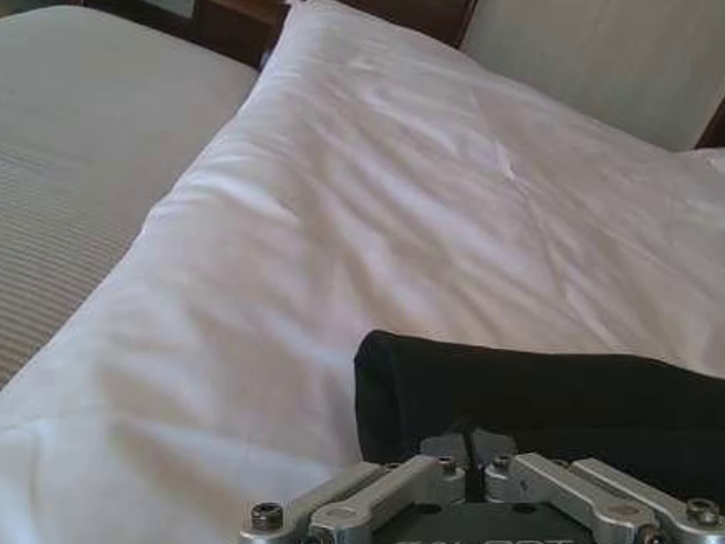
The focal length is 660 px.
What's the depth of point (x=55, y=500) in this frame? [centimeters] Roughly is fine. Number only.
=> 22
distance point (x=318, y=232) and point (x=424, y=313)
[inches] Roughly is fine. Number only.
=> 4
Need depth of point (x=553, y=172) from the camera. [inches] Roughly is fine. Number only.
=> 33
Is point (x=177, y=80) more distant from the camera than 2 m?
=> No.
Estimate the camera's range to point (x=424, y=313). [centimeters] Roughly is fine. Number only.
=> 40
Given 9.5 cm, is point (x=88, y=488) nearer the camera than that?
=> No.
